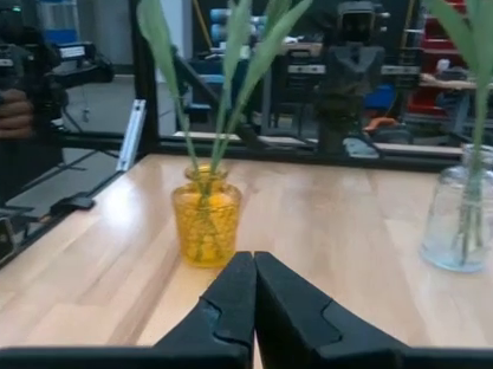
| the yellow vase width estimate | 2.6 inches |
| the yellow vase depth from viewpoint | 15.3 inches |
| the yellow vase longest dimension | 4.2 inches |
